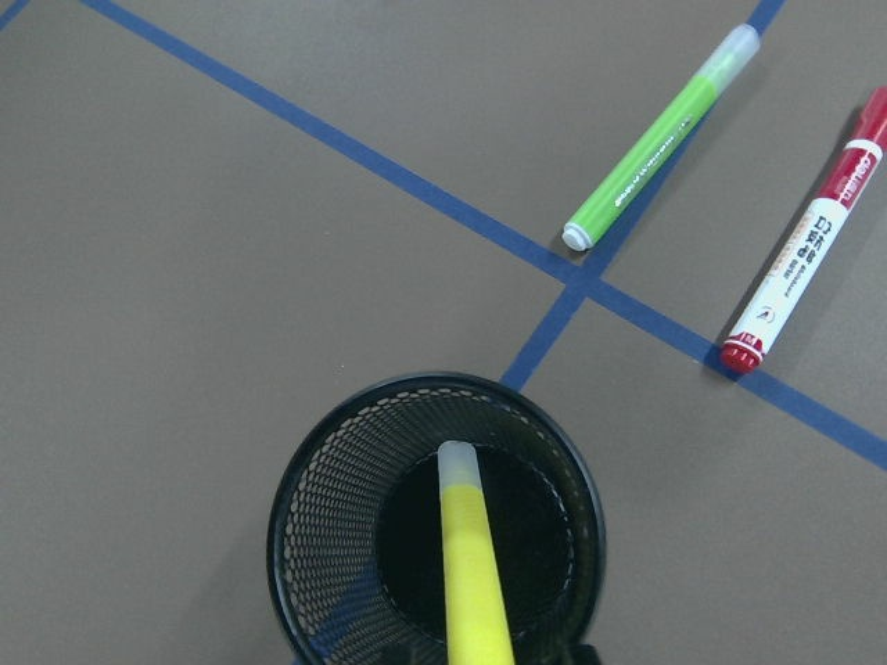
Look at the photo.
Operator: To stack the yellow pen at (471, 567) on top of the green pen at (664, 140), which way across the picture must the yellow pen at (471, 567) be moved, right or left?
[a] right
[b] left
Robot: a
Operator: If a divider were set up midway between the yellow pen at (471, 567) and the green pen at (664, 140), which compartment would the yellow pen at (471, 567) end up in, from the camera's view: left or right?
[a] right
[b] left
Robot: b
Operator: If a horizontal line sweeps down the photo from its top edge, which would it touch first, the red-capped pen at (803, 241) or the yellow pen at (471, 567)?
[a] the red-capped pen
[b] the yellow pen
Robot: a
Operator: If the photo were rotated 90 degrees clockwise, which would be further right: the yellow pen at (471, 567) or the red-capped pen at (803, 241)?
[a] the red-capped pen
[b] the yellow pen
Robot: a
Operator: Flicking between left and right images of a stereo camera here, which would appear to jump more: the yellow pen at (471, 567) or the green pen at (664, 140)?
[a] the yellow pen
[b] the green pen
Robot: a
